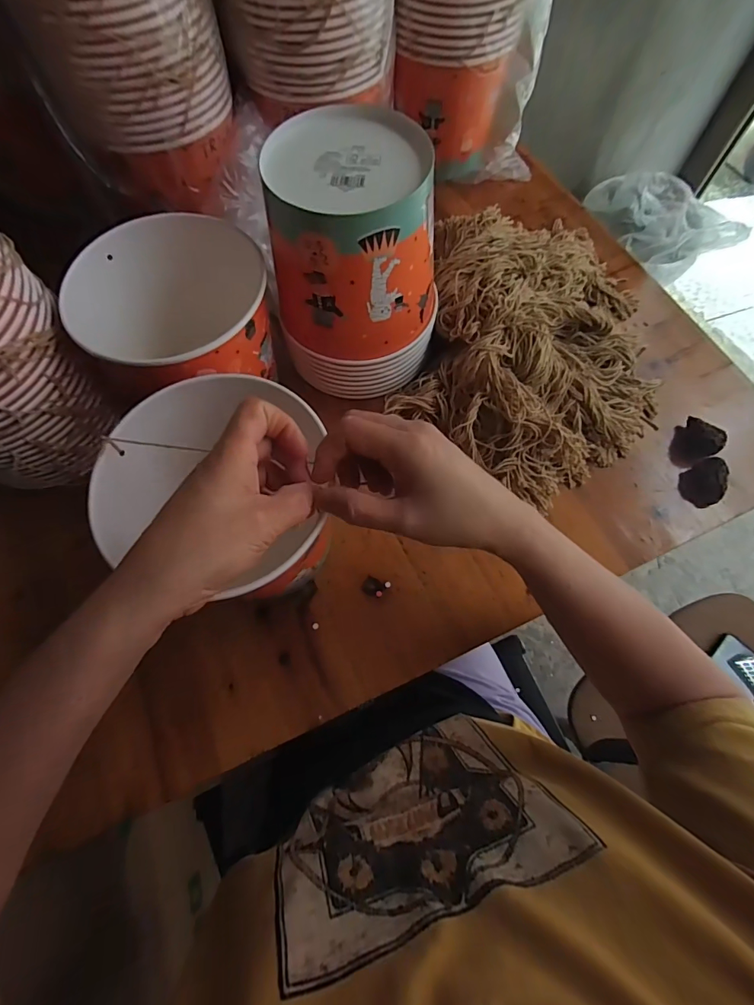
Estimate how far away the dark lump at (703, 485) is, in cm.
41.1
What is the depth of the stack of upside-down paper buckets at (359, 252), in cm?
39.2
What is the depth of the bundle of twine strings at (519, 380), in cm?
44.4
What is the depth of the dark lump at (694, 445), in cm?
42.7
